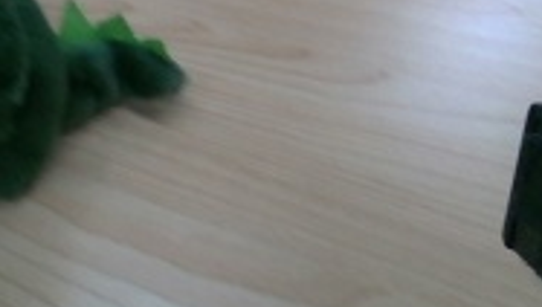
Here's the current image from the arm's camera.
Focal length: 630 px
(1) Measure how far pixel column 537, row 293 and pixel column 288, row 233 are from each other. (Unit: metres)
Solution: ~0.076m
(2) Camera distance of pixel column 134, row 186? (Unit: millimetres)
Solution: ~225mm
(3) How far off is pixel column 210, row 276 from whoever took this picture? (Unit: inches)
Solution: ~8.2in
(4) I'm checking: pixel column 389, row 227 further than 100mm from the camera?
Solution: yes
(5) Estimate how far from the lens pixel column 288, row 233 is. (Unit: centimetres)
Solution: ~22.1cm
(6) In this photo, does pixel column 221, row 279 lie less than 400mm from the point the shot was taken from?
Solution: yes
